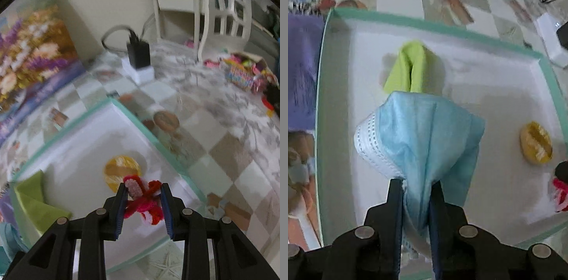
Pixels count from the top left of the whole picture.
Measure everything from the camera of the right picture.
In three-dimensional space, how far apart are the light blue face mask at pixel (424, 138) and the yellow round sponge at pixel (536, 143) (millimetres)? Roughly 191 millimetres
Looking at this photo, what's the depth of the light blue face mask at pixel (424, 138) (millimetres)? Roughly 108 millimetres
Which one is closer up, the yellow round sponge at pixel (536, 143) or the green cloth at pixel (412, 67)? The green cloth
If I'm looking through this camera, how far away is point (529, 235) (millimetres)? Roughly 232 millimetres
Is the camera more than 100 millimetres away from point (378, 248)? No
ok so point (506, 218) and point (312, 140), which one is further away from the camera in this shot Point (506, 218)
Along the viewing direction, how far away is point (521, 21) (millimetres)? Roughly 381 millimetres
